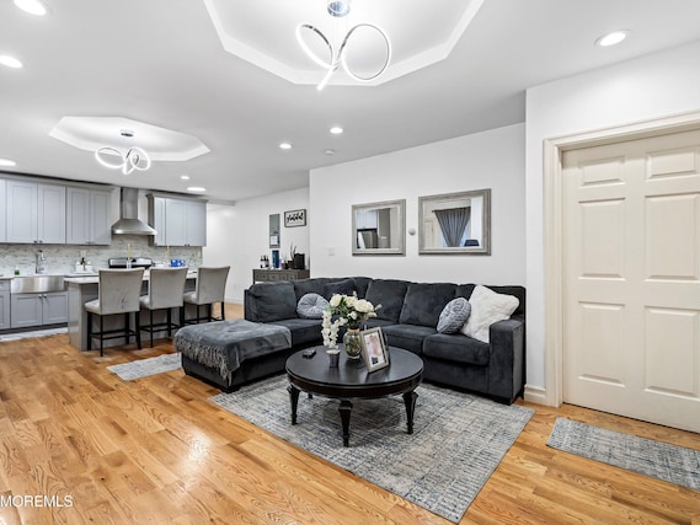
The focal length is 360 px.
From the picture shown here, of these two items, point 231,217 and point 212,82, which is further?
point 231,217

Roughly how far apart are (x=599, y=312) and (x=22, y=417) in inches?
176

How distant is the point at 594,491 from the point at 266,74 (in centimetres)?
332

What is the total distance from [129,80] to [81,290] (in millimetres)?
3011

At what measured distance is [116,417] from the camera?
2.66 metres

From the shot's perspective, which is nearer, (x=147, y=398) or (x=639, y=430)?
(x=639, y=430)

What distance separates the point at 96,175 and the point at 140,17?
480 cm

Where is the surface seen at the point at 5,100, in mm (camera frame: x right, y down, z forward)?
(-2995, -1410, 3045)

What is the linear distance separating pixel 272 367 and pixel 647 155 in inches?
139

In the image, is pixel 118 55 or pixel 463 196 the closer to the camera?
pixel 118 55

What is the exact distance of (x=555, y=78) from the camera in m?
2.79

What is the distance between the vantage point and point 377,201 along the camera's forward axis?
481 centimetres

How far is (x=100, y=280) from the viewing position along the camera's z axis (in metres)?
4.07

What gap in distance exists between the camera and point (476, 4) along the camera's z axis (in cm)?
202

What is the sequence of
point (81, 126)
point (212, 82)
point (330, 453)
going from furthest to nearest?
point (81, 126)
point (212, 82)
point (330, 453)

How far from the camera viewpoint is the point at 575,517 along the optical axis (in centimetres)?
168

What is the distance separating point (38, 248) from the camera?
20.0ft

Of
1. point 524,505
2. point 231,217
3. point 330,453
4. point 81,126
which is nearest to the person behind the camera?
point 524,505

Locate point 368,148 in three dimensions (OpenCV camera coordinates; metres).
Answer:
(0.23, -1.45, 4.51)

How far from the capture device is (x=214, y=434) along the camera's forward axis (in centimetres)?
243

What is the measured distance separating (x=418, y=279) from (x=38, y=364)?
4.48 metres

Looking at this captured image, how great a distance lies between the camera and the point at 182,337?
3421mm

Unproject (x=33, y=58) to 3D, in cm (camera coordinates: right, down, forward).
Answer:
(-218, -140, 241)
